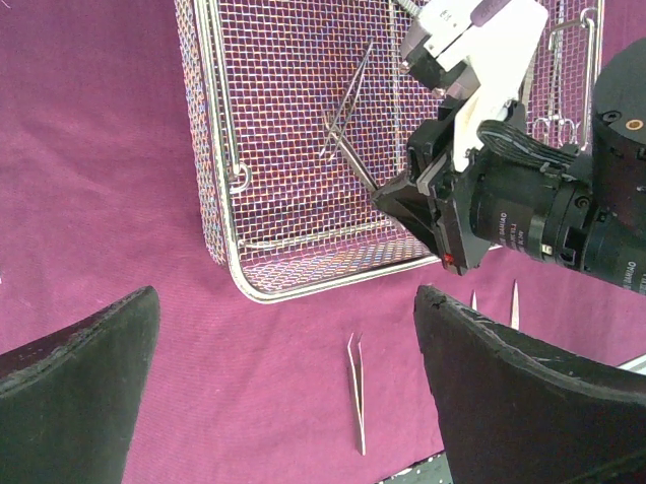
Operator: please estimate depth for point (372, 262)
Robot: Approx. 11.7 in
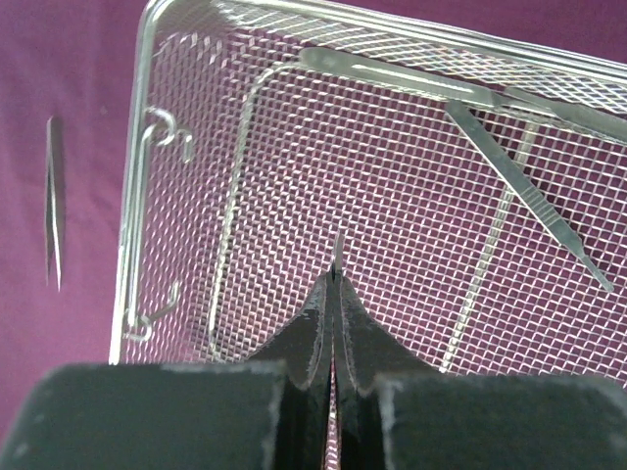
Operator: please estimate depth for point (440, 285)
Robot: Approx. 9.3 in
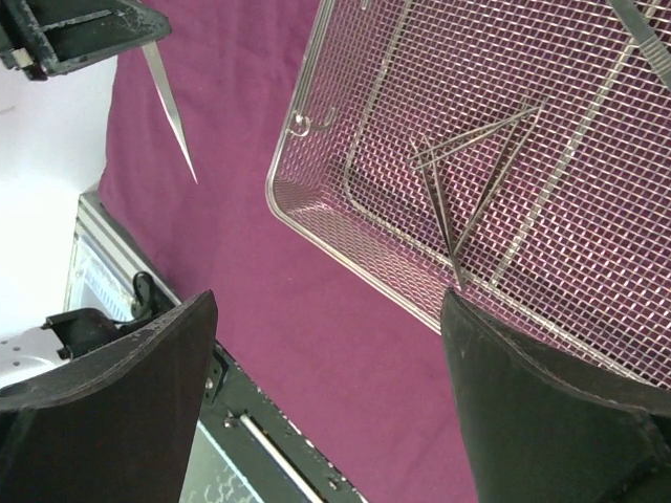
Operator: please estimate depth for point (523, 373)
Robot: Approx. 3.4 in
